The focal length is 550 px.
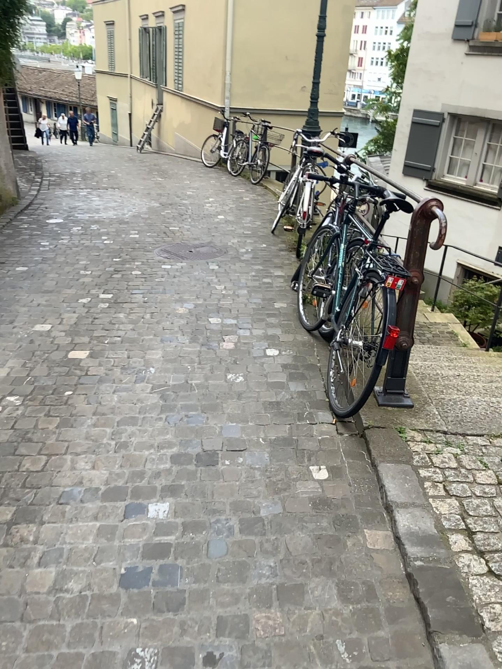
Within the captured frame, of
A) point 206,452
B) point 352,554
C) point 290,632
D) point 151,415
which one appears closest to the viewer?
point 290,632

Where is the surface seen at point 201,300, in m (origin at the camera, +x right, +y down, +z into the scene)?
(-0.36, -0.20, 4.11)

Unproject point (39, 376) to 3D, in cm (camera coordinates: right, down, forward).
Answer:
(-112, 26, 295)

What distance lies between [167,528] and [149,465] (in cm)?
37

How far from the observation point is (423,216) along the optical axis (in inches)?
91.0

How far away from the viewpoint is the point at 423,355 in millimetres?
3924

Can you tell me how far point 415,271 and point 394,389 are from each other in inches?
24.0

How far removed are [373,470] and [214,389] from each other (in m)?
0.97

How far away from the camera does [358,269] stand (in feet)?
8.53

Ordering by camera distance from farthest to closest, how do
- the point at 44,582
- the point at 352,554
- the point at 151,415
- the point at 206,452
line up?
the point at 151,415, the point at 206,452, the point at 352,554, the point at 44,582

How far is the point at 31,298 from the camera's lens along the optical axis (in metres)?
4.07

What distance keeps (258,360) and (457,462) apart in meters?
1.28

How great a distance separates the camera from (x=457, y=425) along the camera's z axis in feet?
8.17

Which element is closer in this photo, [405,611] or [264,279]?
[405,611]

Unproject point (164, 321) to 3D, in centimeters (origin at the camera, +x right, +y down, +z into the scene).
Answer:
(-57, -4, 371)

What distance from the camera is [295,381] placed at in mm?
2938

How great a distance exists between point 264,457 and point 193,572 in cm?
66

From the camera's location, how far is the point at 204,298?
4164mm

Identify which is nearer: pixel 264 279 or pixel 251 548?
pixel 251 548

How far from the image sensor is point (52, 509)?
1.99 metres

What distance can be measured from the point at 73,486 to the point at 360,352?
4.63 feet

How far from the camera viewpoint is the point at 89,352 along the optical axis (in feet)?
10.6
